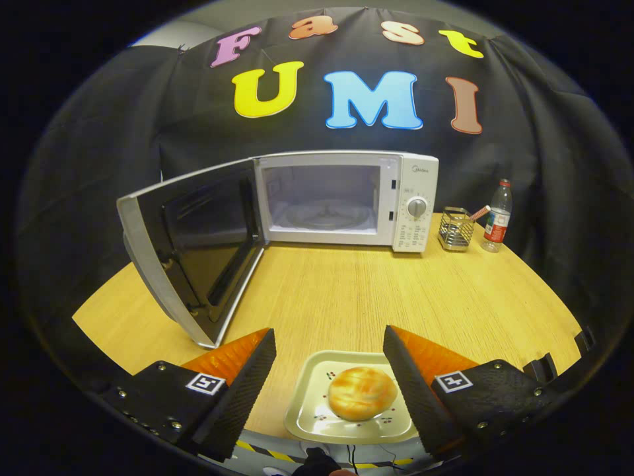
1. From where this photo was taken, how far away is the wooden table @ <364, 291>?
0.338 m
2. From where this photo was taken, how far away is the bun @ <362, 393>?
0.134 m
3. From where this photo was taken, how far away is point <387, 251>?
0.453 m
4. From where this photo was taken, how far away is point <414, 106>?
0.573 m
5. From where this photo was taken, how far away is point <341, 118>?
0.668 m
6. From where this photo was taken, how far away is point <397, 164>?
0.364 m
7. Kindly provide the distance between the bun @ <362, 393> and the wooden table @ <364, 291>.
0.215 m
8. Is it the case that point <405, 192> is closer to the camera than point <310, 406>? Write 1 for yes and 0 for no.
0
